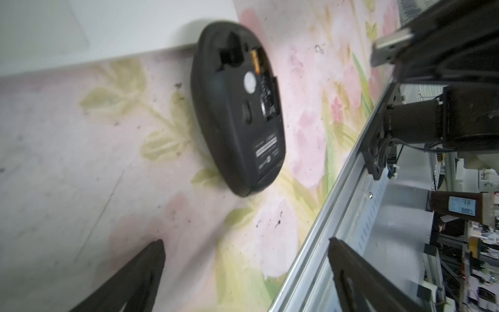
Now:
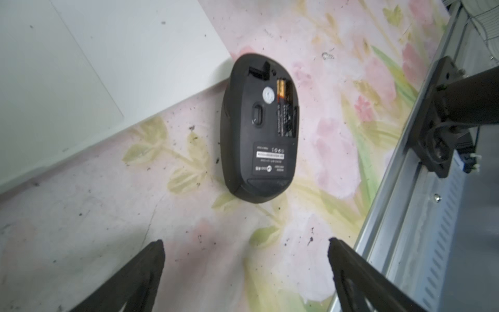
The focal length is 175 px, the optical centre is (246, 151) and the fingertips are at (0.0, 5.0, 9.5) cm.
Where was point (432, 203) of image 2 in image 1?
[366, 199]
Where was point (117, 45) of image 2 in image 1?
out of view
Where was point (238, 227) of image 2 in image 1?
[215, 206]
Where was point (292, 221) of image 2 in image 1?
[265, 204]
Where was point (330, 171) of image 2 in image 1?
[303, 161]
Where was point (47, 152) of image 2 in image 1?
out of view
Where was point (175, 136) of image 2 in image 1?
[157, 90]
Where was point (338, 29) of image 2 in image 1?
[331, 26]
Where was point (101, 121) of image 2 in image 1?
[56, 44]
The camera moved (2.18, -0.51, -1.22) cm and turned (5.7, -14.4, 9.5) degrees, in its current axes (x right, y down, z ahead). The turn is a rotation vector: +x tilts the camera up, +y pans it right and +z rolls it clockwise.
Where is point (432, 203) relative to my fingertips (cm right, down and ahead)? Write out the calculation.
Same point in image 1: (366, 199)
Lens distortion: small
With the camera's turn undone = (366, 199) rotated by (-5.7, 14.4, -9.5) degrees = (463, 203)
Parallax in x = 463 - 432 = 31 px
Pixels from centre = 463 - 246 = 217 px
Depth = (focal length × move right - pixels from centre × move ahead) / parallax = (175 × 2.18 - 217 × (-1.22)) / 31 = (381.5 - (-264.74)) / 31 = 646.24 / 31 = 20.8 cm
Right of the camera ≈ 22.2 cm
Down from the camera ≈ 5.8 cm
From the fingertips = (right, down, depth) - fingertips = (22.2, 5.8, 20.8) - (0.0, 5.0, 9.5) = (22.2, 0.8, 11.3) cm
Between the fingers? no
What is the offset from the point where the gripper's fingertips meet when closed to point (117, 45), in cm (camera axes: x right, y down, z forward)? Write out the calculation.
Same point in image 1: out of view, so can't triangulate
Depth by eye ≈ 10.8 cm
Right of the camera ≈ -8.0 cm
Down from the camera ≈ -6.1 cm
From the fingertips = (right, down, depth) - fingertips = (-8.0, -6.1, 10.8) - (0.0, 5.0, 9.5) = (-8.0, -11.1, 1.3) cm
Between the fingers? no
